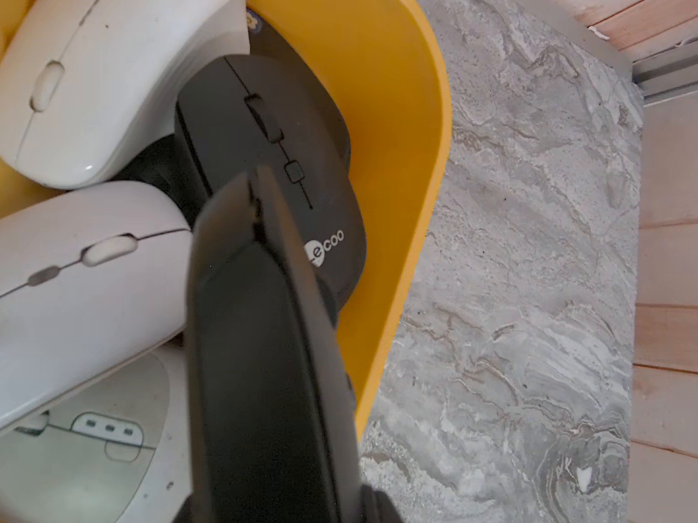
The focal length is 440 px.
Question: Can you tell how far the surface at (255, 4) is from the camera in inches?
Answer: 7.5

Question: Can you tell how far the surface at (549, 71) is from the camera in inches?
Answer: 14.3

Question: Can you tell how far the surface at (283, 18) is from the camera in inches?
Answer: 7.7

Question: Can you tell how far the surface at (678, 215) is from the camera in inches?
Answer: 18.5

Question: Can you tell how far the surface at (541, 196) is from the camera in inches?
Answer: 13.9

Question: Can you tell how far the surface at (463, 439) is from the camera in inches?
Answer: 11.5

